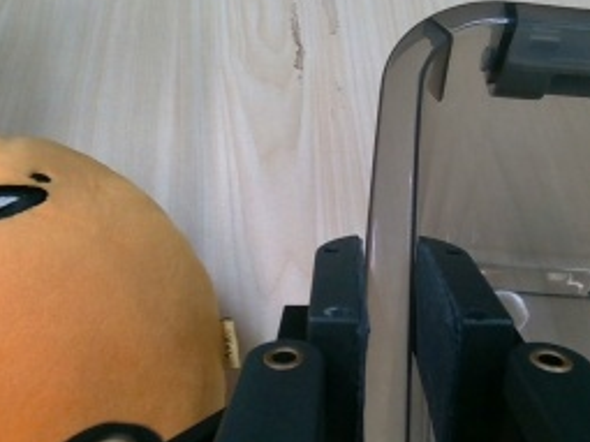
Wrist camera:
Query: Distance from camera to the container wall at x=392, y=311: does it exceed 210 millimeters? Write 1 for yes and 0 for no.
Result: 0
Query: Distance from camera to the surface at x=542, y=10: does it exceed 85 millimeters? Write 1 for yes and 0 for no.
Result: 1
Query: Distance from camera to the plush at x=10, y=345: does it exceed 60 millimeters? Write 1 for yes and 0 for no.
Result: 1
